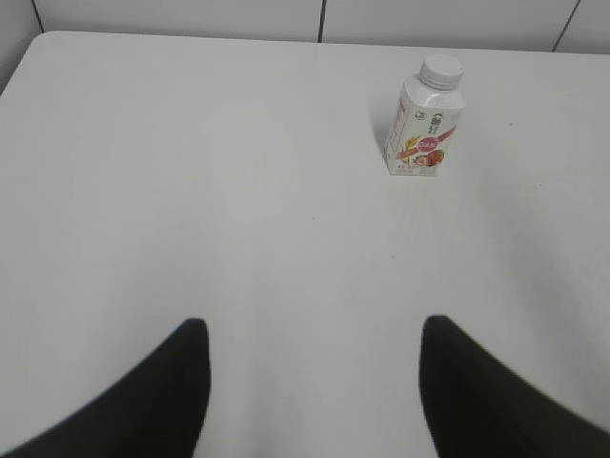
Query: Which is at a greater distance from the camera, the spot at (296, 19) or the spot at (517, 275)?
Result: The spot at (296, 19) lies farther out.
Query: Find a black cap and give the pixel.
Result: This photo doesn't show any black cap.
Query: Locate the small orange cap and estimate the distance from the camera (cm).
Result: I can't tell, because I don't see any small orange cap.
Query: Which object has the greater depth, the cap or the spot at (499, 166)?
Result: My answer is the spot at (499, 166).
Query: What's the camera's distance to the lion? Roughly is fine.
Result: I can't tell, because I don't see any lion.
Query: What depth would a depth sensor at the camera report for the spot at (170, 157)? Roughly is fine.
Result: It's about 47 cm away.
